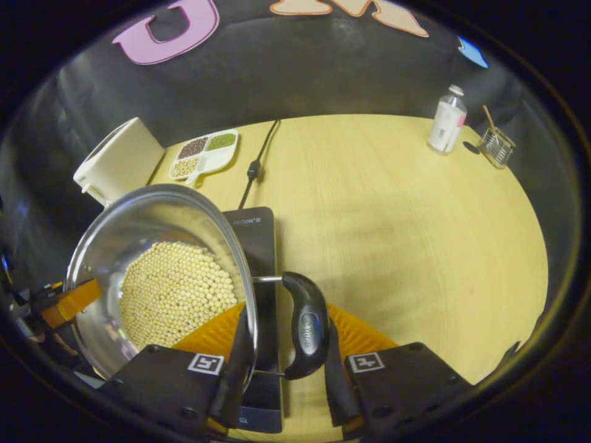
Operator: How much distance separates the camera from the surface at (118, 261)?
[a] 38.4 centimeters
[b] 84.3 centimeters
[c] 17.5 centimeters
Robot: [c]
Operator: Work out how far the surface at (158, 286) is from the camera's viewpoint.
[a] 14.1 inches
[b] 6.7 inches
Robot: [b]
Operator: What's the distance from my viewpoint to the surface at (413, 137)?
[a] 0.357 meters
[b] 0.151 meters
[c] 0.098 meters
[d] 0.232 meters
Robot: [a]
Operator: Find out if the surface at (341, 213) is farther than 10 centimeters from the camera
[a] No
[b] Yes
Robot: [b]
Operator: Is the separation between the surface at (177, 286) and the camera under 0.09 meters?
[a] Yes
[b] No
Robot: [b]
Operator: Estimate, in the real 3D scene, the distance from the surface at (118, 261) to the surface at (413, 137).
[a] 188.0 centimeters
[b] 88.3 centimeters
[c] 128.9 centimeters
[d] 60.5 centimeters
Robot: [d]
